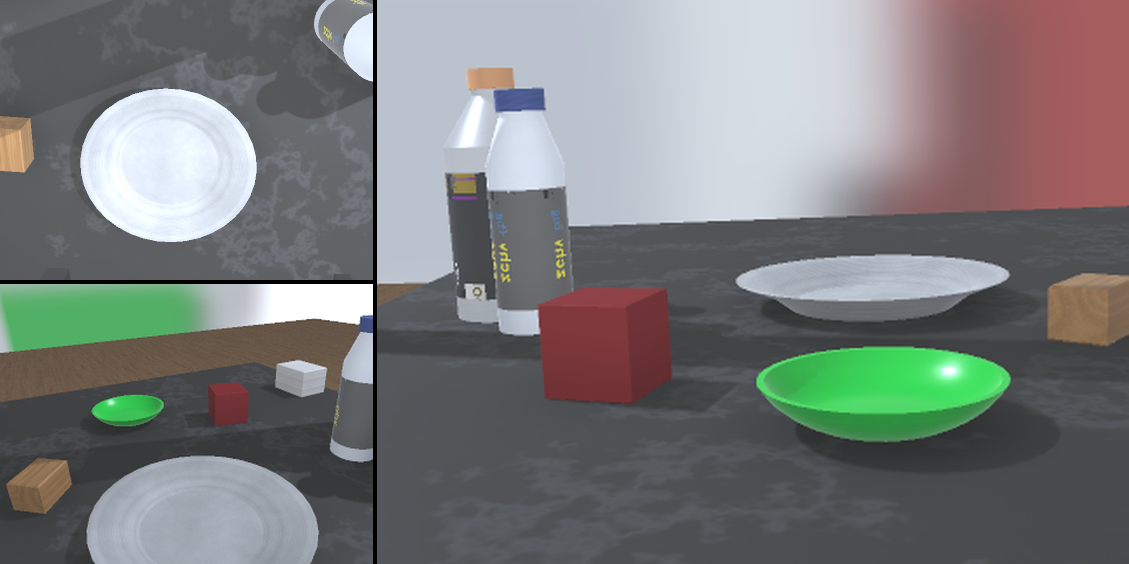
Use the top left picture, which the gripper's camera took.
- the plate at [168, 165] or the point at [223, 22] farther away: the plate at [168, 165]
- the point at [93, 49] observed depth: 0.409 m
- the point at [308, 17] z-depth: 0.392 m
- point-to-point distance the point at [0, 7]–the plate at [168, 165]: 0.215 m
